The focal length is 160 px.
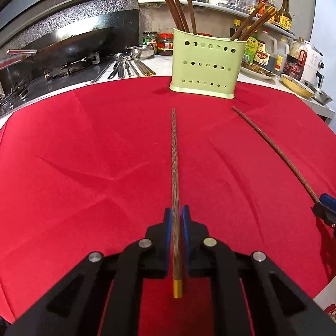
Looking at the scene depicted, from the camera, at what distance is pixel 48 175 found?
0.164m

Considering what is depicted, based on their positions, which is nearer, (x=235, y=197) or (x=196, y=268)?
(x=196, y=268)

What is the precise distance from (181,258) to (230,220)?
0.058m

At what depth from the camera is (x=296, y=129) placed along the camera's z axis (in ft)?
0.828

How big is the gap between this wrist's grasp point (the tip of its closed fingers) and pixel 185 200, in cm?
2.5

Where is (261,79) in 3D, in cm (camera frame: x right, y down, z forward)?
(35.3, -34.4, 46.6)

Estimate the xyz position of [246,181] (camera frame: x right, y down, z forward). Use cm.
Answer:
(8.9, 1.5, 16.5)

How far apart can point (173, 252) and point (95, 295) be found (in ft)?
0.270

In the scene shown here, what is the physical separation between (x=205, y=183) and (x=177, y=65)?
24.1 centimetres

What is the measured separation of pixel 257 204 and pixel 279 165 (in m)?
0.082

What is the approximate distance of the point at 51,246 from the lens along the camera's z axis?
0.363ft

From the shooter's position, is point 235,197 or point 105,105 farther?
point 105,105

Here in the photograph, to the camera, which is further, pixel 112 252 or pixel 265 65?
pixel 265 65

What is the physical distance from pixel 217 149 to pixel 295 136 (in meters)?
0.195

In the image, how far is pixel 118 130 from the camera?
21.7cm

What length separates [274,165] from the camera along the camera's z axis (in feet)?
0.598

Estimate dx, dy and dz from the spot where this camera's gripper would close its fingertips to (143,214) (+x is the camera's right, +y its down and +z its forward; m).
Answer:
(-0.029, 0.002, 0.011)

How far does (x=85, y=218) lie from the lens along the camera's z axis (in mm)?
134

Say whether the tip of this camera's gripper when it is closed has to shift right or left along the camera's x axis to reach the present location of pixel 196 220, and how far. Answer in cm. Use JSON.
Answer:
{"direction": "right", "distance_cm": 2.0}

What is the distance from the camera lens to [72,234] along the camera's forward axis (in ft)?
0.402

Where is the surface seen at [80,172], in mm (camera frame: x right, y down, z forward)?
(-104, 4, 168)

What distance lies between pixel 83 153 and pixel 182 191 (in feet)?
0.448

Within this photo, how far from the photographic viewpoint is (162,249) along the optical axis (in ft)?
0.246

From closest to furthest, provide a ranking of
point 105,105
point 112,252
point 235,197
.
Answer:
point 112,252 < point 235,197 < point 105,105

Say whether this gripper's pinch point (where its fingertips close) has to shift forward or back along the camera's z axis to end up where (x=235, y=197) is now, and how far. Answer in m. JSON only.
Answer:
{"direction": "forward", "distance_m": 0.023}

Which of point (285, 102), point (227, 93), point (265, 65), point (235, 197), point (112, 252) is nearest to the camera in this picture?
point (112, 252)

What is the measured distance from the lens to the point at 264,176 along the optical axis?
0.559 feet
